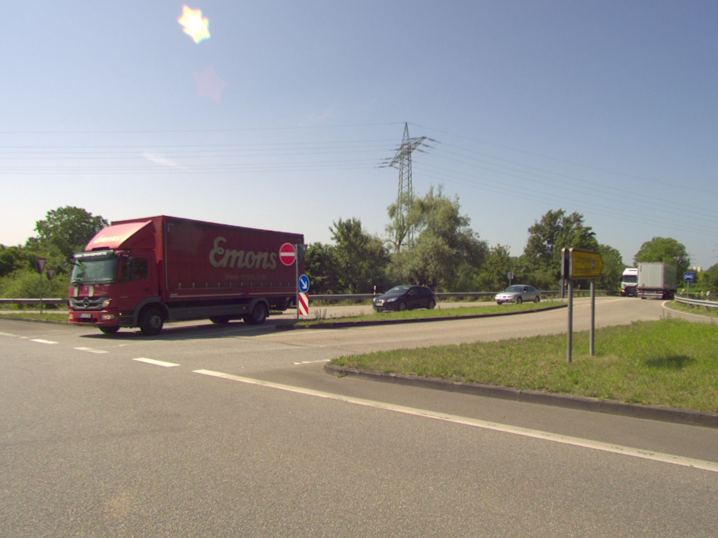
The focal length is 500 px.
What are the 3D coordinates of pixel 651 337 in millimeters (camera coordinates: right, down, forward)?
(6668, 1526, 11348)

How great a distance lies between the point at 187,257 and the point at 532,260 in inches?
2616

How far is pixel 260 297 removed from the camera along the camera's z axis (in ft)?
64.2

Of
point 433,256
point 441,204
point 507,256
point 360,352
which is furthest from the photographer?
point 507,256

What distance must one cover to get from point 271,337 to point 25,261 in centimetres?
6029

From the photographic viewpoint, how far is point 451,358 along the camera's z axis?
354 inches

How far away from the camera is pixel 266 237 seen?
1990 cm

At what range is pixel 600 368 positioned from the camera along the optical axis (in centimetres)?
784

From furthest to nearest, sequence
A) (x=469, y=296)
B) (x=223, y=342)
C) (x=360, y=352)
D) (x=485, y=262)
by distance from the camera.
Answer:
(x=485, y=262), (x=469, y=296), (x=223, y=342), (x=360, y=352)

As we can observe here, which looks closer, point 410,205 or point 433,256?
point 433,256

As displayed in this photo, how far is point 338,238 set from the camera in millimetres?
48257

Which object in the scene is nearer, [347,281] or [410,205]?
[347,281]

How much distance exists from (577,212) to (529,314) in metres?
55.0

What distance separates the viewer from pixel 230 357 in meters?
10.4

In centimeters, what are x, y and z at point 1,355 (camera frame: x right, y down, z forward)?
(-776, 182, 1103)

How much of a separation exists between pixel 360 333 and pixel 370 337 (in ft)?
4.50

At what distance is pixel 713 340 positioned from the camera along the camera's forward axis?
11385 mm

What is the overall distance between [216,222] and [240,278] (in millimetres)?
2255

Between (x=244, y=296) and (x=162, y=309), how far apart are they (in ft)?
11.5

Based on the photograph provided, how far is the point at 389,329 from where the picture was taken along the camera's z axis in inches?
638

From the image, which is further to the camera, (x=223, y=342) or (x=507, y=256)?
(x=507, y=256)

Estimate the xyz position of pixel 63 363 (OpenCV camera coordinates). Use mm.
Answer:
(-5665, 1764, 9723)

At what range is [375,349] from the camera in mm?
11436
